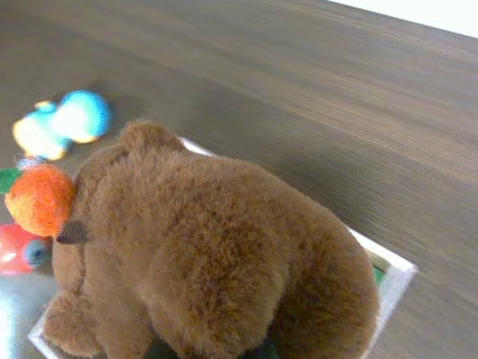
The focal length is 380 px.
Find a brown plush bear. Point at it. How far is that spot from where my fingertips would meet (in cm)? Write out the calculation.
Where the fingertips would meet: pixel (197, 326), depth ~ 9.5 cm
Brown plush bear: pixel (214, 272), depth ~ 7.7 cm
Forward = object depth - fingertip depth = 7.7 - 9.5 = -1.8 cm
Right of the fingertips ~ 0.3 cm
Down from the fingertips ~ -1.8 cm
Straight-line distance = sqrt(forward**2 + right**2 + down**2) = sqrt((-1.8)**2 + 0.3**2 + (-1.8)**2) = 2.6 cm
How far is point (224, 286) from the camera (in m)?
0.075
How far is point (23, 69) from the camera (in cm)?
54.5
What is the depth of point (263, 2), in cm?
46.6
